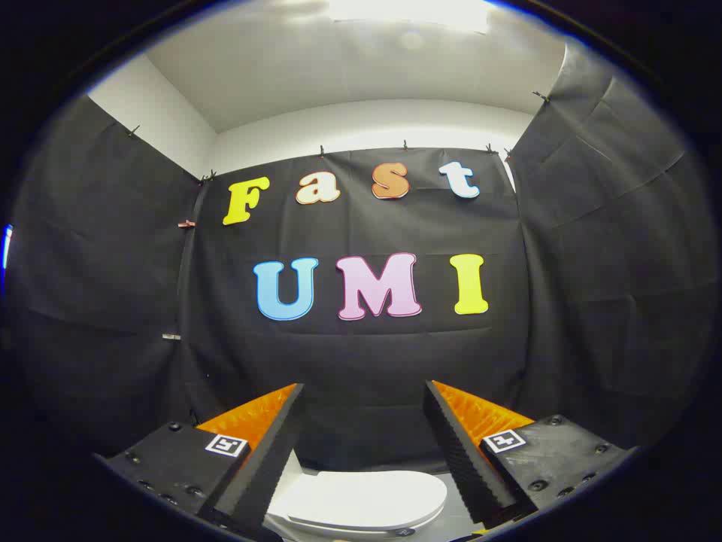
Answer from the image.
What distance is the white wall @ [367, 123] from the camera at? Approx. 2.253 m.
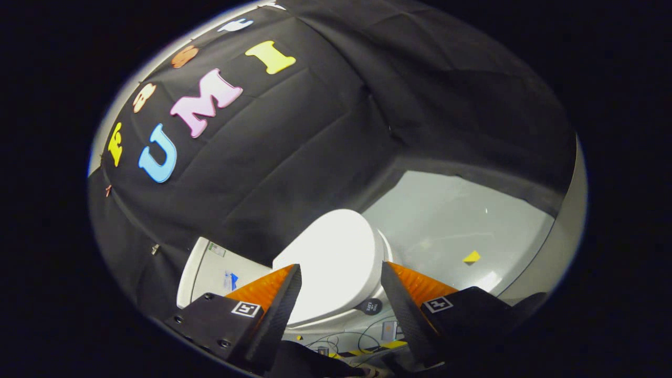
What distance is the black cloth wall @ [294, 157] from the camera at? Approx. 0.762 m.
